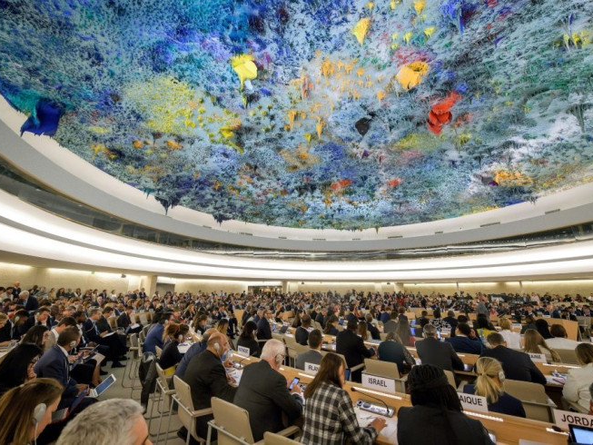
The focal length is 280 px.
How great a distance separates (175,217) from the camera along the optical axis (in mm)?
14640

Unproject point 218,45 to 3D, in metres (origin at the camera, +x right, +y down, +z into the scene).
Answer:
(-1.45, -3.28, 5.18)

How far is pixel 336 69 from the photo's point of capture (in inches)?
225

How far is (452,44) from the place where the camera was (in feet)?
16.8

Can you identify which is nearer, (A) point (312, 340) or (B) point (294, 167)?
(A) point (312, 340)

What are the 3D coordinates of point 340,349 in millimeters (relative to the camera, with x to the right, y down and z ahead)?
(801, 2278, 4993)

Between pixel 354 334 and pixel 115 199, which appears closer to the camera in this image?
pixel 354 334

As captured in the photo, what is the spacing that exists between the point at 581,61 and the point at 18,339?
1245 cm

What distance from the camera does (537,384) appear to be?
306cm

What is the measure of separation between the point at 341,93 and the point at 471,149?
15.4 feet

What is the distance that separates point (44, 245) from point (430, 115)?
1397 centimetres

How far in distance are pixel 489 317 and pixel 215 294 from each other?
15469 mm

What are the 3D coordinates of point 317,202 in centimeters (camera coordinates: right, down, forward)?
(98, -95, 1294)

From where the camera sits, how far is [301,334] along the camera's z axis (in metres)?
6.29

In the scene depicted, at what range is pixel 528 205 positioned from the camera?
12.7m

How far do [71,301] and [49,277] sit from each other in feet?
18.8

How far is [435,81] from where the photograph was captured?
5855 mm

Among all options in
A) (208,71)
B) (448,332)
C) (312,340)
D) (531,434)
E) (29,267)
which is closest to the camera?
(531,434)

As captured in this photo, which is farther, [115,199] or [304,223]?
[304,223]

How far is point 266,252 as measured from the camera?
20.2 meters

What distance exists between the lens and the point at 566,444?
204 cm

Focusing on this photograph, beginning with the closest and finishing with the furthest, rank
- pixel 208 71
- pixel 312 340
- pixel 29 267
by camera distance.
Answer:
pixel 312 340 → pixel 208 71 → pixel 29 267

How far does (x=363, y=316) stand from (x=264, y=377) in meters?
9.01
